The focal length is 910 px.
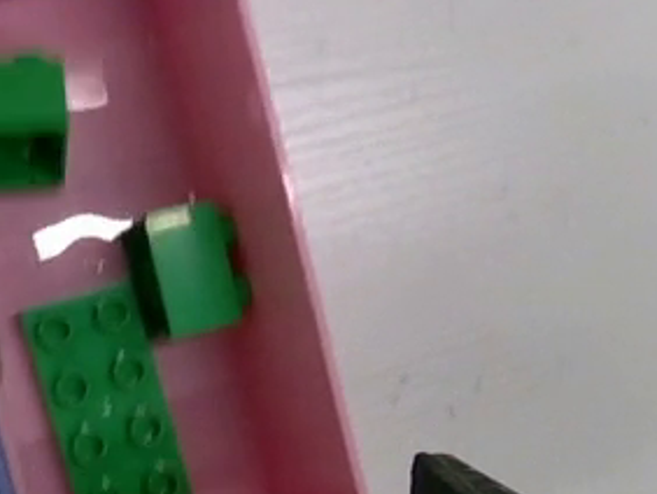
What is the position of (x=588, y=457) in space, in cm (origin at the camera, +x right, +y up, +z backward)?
(8.4, -6.9, -30.7)

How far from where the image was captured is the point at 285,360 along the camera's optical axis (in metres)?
0.222

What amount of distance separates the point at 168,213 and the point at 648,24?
18.6 cm

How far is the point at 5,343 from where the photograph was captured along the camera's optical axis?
0.237 metres

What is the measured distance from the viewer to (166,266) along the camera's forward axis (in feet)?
0.737

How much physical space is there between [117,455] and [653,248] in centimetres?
19.1

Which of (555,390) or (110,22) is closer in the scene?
(110,22)

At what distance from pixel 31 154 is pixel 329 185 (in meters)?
0.091

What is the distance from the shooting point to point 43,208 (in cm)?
24.6

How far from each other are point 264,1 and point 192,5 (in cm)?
5.7

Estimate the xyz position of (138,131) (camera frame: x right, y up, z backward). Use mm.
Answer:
(-54, 32, -258)

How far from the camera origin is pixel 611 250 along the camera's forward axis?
1.038 ft

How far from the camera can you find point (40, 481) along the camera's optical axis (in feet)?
0.774

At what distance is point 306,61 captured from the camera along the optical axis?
282mm

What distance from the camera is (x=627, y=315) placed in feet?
1.040

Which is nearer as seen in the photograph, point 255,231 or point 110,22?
point 255,231

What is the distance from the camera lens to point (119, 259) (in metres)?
0.253

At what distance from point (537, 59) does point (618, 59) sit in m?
0.030

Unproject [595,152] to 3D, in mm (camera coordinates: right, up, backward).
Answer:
(84, 29, -317)

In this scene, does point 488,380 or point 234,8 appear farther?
point 488,380

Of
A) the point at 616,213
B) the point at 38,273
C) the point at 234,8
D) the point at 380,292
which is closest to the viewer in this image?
the point at 234,8

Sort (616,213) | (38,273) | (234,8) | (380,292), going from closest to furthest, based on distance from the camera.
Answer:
(234,8), (38,273), (380,292), (616,213)

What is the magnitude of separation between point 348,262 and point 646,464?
0.125m
